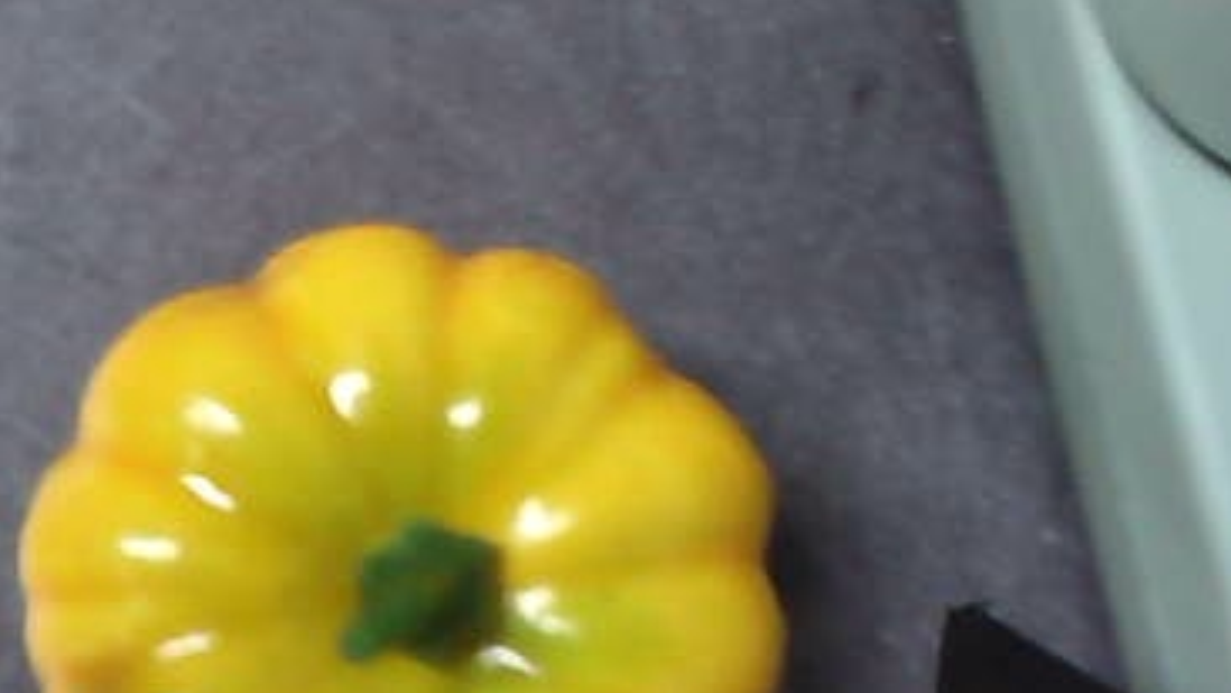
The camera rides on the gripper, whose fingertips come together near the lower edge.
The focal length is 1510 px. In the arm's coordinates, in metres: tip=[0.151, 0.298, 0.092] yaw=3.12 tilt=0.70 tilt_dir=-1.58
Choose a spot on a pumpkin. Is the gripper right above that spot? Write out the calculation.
Pumpkin: pixel (401, 607)
Spot straight below the gripper: (454, 679)
Offset right in the image ~ -0.005 m
Offset up in the image ~ 0.006 m
Image right, in the arm's axes = (cos(yaw), sin(yaw)) = (cos(3.12), sin(3.12)) = (-1.000, 0.022)
Image up, in the arm's axes = (-sin(yaw), cos(yaw)) = (-0.022, -1.000)
Move = offset right * image right + offset up * image up = -0.005 * (-1.000, 0.022) + 0.006 * (-0.022, -1.000) = (0.005, -0.006) m
New position = tip + move = (0.151, 0.298) + (0.005, -0.006) = (0.156, 0.292) m
Distance to move = sqrt(0.005**2 + (-0.006)**2) = 0.008 m
Lined up (within 0.02 m)? 0.008 < 0.02, so yes
